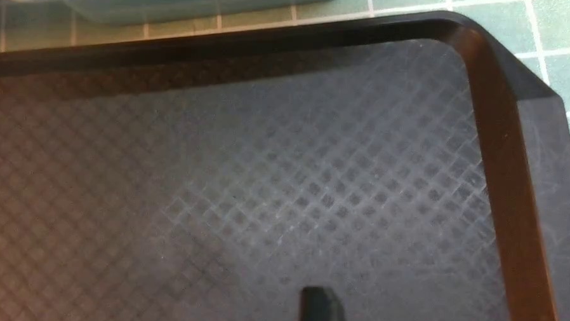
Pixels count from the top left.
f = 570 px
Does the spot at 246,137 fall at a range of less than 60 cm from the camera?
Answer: Yes.
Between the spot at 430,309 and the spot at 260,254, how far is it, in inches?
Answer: Around 3.8 in.
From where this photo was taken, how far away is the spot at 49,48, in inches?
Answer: Around 13.9 in.
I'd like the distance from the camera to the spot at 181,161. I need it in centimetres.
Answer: Around 34.0 cm.
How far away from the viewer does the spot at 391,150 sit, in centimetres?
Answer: Around 34.1 cm.
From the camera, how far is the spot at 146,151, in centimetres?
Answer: Around 34.3 cm.
